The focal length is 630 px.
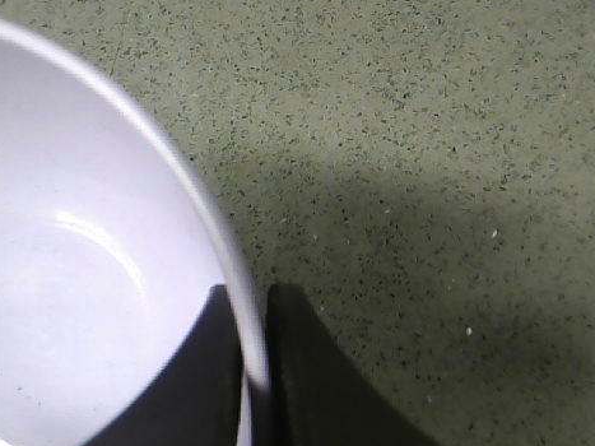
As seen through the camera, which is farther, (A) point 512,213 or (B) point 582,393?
(A) point 512,213

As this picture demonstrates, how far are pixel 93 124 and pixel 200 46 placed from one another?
238 mm

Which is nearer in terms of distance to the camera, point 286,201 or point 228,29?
point 286,201

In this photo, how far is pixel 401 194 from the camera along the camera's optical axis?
33.8 cm

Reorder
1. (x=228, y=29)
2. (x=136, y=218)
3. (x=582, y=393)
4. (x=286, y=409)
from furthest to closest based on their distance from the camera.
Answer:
(x=228, y=29) > (x=582, y=393) > (x=136, y=218) > (x=286, y=409)

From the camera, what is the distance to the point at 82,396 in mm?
157

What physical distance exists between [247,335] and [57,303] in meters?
0.080

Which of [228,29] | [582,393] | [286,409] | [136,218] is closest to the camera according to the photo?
[286,409]

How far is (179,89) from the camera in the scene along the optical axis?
35.1cm

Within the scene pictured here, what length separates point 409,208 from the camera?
0.336 m

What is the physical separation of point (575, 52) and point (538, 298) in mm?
145

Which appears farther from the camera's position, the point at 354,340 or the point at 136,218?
the point at 354,340

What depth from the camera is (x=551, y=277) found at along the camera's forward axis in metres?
0.328

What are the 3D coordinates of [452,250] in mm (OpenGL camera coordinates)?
(79, -14, -331)

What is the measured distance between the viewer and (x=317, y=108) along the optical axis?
35.1 cm

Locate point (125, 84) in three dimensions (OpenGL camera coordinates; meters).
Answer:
(-0.098, 0.079, -0.351)

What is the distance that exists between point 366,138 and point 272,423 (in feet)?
0.868

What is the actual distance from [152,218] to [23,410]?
61 millimetres

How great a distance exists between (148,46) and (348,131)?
0.127m

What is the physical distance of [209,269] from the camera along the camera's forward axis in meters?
0.138

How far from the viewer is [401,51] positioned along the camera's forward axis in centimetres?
36.3

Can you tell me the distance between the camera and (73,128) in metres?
0.139

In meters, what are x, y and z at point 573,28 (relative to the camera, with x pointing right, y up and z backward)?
(0.159, 0.113, -0.371)
